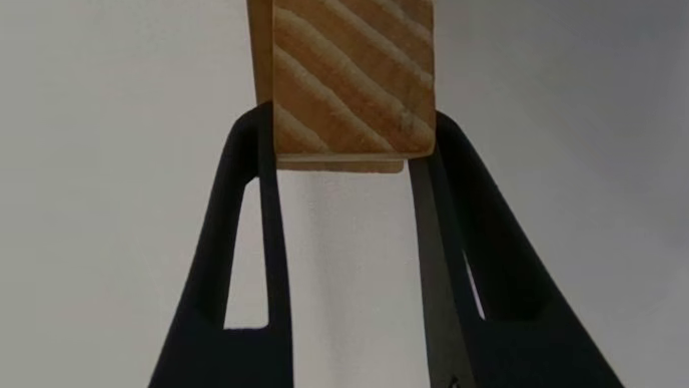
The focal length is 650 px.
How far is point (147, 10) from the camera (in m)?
0.166
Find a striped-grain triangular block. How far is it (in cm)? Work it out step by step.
Location: (352, 44)
Opposite edges: (271, 52), (433, 52)
Apparent span = 433 - 271 = 162 px
Real span ≈ 2.3 cm
Depth = focal length × real span / apparent span = 650 × 2.3 / 162 = 9.2 cm
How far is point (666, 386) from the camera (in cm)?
22.2
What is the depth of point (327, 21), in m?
0.093
